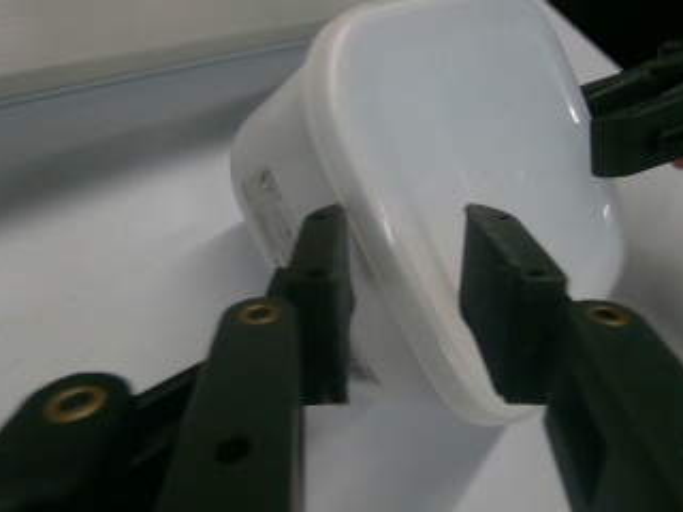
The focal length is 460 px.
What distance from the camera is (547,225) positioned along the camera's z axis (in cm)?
15.8

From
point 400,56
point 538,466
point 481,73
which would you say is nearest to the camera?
point 400,56

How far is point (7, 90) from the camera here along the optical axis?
16.1 cm

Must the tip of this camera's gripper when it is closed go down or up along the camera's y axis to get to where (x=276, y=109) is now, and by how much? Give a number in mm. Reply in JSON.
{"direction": "up", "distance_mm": 40}

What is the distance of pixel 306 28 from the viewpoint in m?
0.241

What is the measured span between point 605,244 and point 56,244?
194 mm

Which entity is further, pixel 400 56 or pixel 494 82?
pixel 494 82

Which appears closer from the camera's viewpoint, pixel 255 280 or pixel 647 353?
pixel 647 353

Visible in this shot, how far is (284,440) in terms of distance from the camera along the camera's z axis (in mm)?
52

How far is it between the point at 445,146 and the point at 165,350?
0.342 feet

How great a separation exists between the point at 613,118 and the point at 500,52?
46 millimetres

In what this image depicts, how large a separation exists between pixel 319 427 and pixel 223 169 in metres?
0.107

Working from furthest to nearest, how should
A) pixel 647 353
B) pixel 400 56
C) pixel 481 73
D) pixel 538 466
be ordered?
1. pixel 538 466
2. pixel 481 73
3. pixel 400 56
4. pixel 647 353

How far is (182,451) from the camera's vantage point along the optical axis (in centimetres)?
5.1

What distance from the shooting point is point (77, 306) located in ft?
0.474

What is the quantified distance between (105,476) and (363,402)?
11.3 cm

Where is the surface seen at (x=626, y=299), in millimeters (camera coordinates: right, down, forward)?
(159, 24, 246)

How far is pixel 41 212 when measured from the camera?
155mm

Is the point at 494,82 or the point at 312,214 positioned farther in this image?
the point at 494,82

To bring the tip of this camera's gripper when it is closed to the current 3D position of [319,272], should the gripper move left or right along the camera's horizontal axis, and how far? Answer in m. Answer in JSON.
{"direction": "left", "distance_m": 0.022}

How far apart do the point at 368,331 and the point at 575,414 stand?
0.203 feet

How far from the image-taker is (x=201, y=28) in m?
0.205

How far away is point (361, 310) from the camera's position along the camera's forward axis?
117 mm

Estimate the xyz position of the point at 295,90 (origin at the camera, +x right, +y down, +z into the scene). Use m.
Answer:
(-0.011, -0.040, 0.113)

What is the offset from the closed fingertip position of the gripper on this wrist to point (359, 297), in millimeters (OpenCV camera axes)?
(-14, 8, 4)

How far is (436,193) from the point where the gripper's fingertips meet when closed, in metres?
0.023

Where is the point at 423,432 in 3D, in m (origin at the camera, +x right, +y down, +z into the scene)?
(0.029, 0.062, 0.162)
